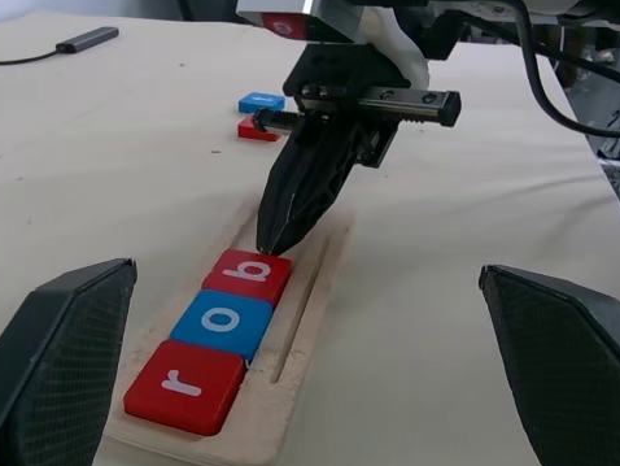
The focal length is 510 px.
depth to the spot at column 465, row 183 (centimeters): 35.1
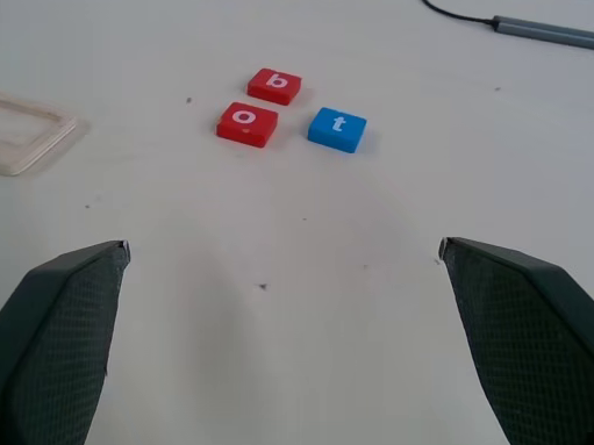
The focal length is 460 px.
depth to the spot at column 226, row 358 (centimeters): 16.7
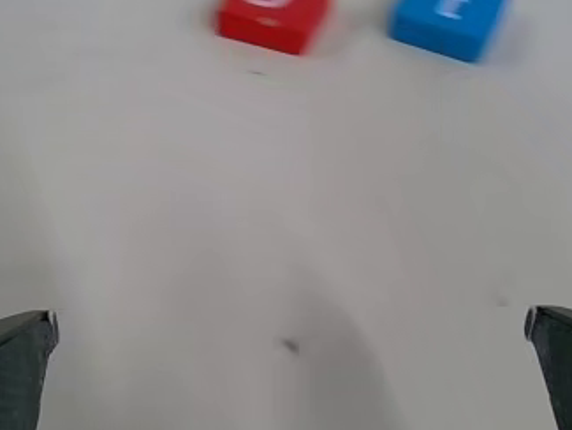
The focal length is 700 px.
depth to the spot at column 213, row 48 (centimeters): 22.7
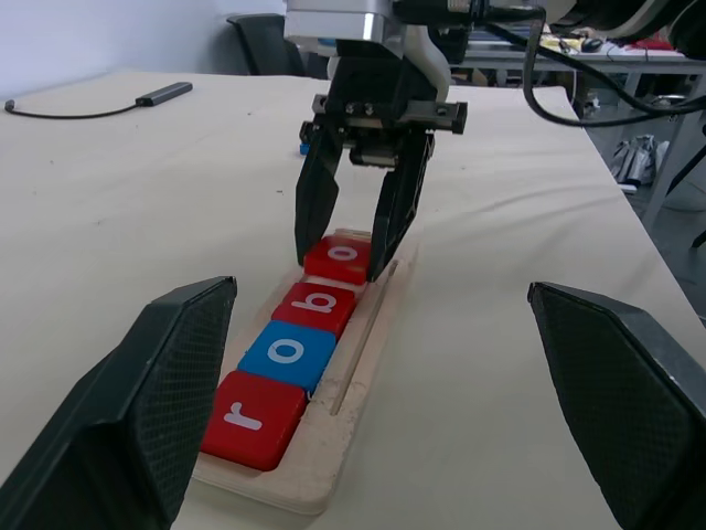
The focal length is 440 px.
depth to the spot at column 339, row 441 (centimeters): 15.7
